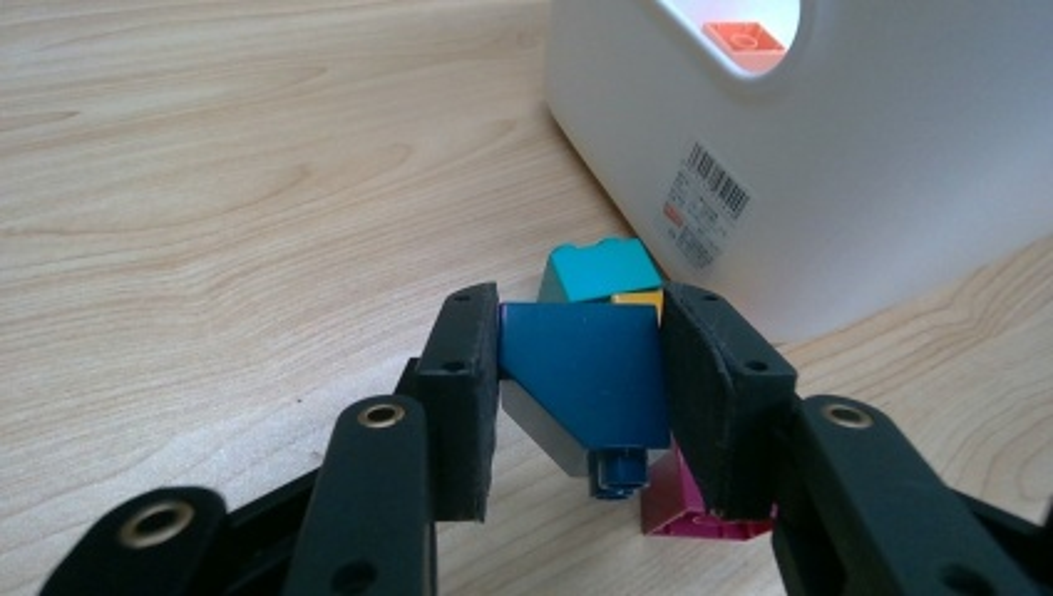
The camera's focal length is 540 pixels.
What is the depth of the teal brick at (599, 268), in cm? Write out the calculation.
Actual size: about 3.4 cm
Edge pixels: (544, 277), (652, 261)
Size in the image = sqrt((652 - 544)^2 + (277 - 261)^2) = 109 px
Depth = focal length * actual size / size in the image = 540 * 3.4 / 109 = 16.8 cm
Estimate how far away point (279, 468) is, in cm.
15.1
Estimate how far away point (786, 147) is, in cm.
13.0
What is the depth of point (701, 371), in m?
0.08
